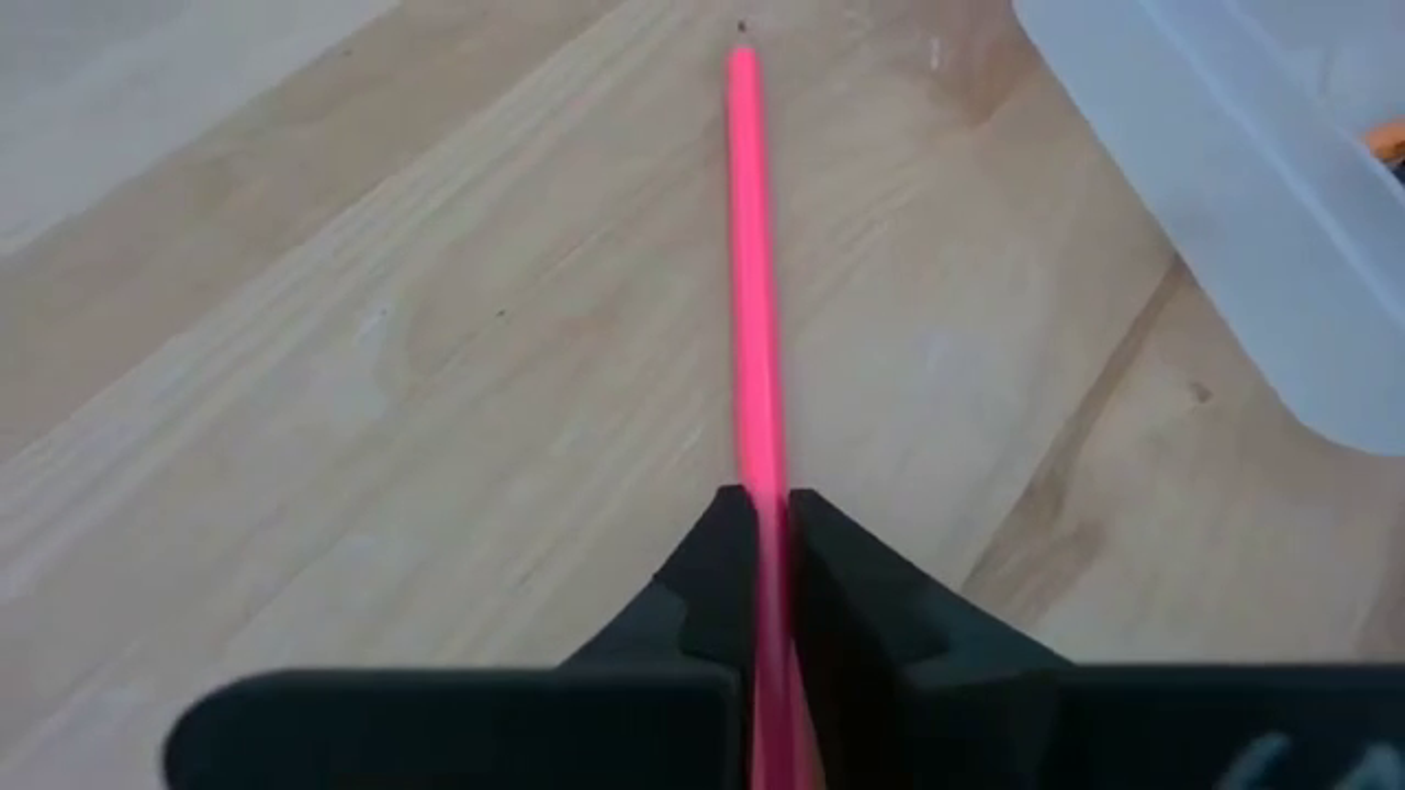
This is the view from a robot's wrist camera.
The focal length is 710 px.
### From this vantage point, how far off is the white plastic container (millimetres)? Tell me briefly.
Depth: 114 millimeters.

